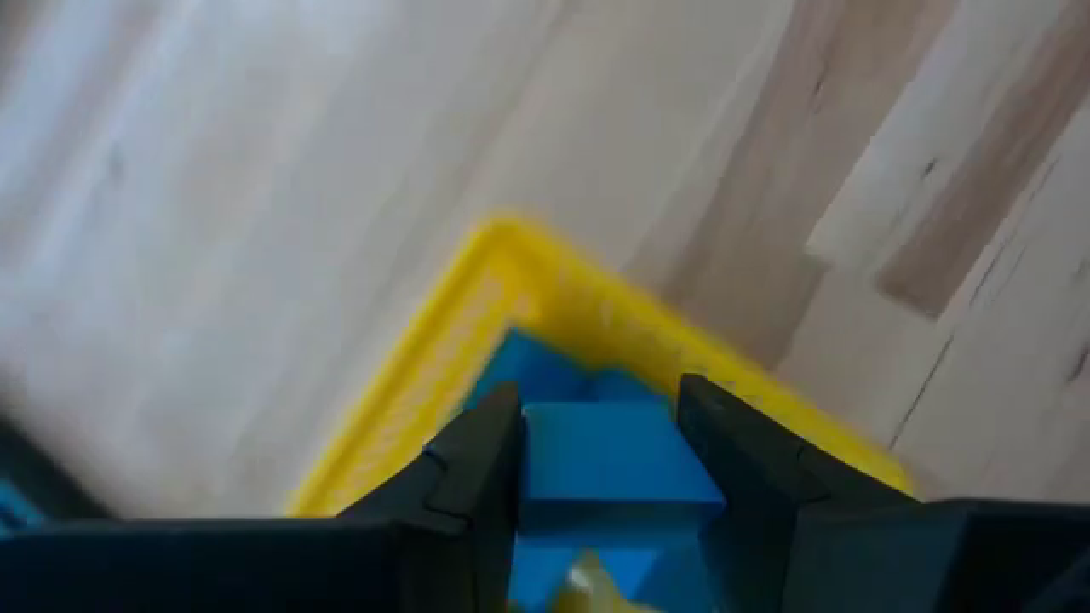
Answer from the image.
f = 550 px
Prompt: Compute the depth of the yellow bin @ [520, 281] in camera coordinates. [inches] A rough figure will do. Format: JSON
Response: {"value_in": 6}

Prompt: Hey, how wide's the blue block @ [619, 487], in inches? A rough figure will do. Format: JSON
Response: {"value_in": 1}

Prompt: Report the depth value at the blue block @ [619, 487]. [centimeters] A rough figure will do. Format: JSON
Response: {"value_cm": 8}

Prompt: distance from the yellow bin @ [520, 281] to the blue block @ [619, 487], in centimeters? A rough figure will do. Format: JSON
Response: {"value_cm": 7}

